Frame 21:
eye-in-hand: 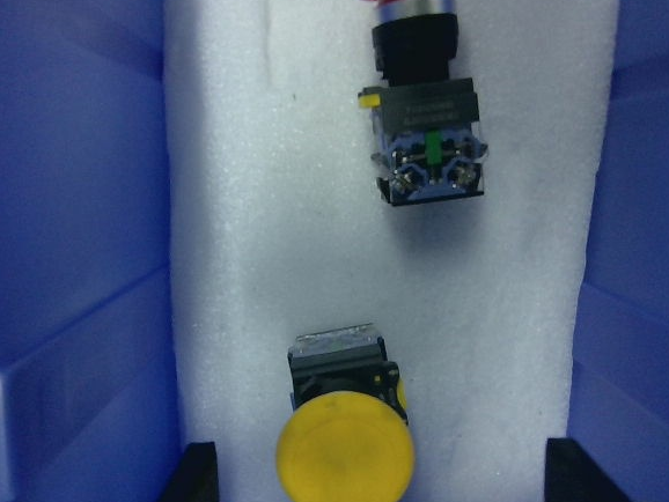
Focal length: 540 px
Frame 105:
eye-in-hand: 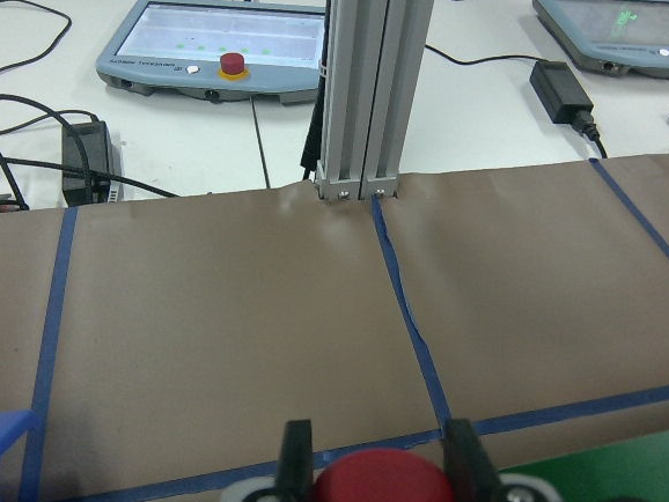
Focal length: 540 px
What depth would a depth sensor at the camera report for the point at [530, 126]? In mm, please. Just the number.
666
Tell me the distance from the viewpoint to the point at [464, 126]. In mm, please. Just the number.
657
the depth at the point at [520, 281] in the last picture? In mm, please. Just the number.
421
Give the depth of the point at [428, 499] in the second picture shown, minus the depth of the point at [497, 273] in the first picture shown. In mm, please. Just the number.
-85
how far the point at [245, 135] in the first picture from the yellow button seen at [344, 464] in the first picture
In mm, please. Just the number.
126
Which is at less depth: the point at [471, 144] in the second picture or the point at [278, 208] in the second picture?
point at [278, 208] in the second picture
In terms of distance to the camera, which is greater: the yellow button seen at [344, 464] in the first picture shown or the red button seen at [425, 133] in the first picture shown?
red button
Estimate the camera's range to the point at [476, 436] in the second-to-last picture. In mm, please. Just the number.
228
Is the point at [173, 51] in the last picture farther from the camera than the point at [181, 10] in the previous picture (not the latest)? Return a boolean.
true
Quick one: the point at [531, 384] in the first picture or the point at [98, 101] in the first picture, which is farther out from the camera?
point at [531, 384] in the first picture
